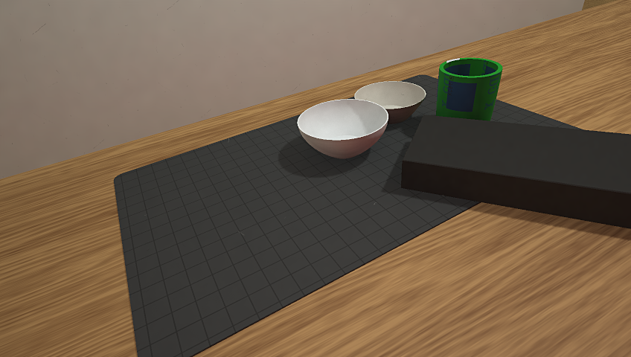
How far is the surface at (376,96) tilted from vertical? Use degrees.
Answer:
34
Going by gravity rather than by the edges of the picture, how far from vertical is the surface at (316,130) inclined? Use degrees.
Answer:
41
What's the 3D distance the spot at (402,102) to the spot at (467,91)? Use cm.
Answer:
12.9
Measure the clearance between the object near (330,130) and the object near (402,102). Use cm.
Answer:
1.0
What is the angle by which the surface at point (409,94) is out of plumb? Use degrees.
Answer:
33
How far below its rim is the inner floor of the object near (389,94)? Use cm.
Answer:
3.0
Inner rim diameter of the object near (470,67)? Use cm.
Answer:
6.1
